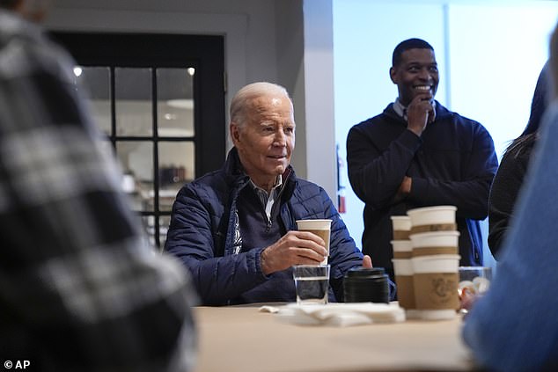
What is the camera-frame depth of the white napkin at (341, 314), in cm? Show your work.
Edge pixels: (261, 311), (404, 310)
Real span across the view ≈ 27.4 cm
Span in pixels = √((404 - 261)² + (311 - 310)²) = 143 px
Focal length ≈ 850 px
Depth = focal length · real span / span in pixels = 850 · 27.4 / 143 = 162.9 cm
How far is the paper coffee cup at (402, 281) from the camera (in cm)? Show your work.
Edge pixels: (401, 258), (408, 309)
Real span across the view ≈ 11.1 cm
Span in pixels = √((408 - 401)² + (309 - 258)²) = 51 px
Depth = focal length · real span / span in pixels = 850 · 11.1 / 51 = 185.0 cm
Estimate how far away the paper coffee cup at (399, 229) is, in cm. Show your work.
Edge pixels: (401, 215), (401, 240)
Real span across the view ≈ 5.4 cm
Span in pixels = 240 - 215 = 25 px
Depth = focal length · real span / span in pixels = 850 · 5.4 / 25 = 183.6 cm
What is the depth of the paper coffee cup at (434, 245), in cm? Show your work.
Edge pixels: (411, 244), (458, 242)
Real span across the view ≈ 9.4 cm
Span in pixels = √((458 - 411)² + (244 - 242)²) = 47 px
Depth = focal length · real span / span in pixels = 850 · 9.4 / 47 = 170.0 cm
